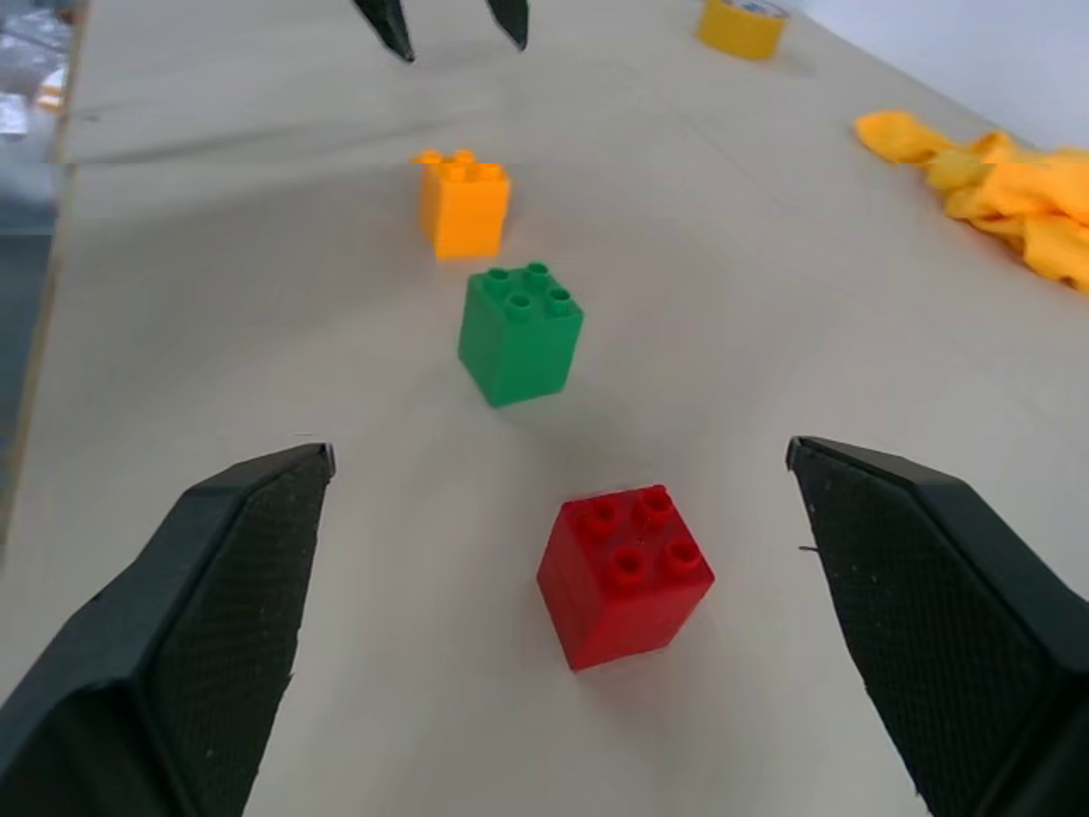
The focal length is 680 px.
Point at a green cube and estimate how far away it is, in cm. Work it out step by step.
Pixel: (519, 332)
Opposite edges: (510, 404), (531, 262)
Size in pixels = √((531 − 510)² + (404 − 262)²) = 144 px
Actual size ≈ 5.2 cm
Distance = focal length × actual size ÷ size in pixels = 680 × 5.2 ÷ 144 = 24.6 cm
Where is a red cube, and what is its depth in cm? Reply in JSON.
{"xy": [625, 574], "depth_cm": 16.3}
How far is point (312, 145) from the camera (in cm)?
36.4
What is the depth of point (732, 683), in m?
0.19
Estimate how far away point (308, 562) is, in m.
0.09
